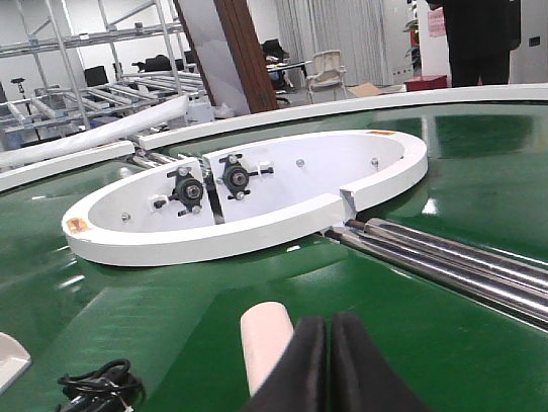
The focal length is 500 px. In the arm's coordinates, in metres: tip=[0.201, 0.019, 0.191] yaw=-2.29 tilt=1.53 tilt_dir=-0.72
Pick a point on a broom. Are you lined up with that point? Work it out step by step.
Broom: at (266, 343)
Spot straight below the gripper: below the picture
Gap right in the picture ≈ -0.053 m
Gap up in the picture ≈ 0.188 m
Picture right, in the arm's axes = (cos(yaw), sin(yaw)) = (cos(-2.29), sin(-2.29)) = (-0.659, -0.752)
Picture up, in the arm's axes = (-sin(yaw), cos(yaw)) = (0.752, -0.659)
Move = gap right × picture right + gap up × picture up = -0.053 × (-0.659, -0.752) + 0.188 × (0.752, -0.659) = (0.176, -0.084) m
Goal = tip + move = (0.201, 0.019) + (0.176, -0.084) = (0.377, -0.065) m
Distance to move = √(0.176² + (-0.084)²) = 0.195 m
Lined up (within 0.02 m)? 0.195 ≥ 0.02, so no
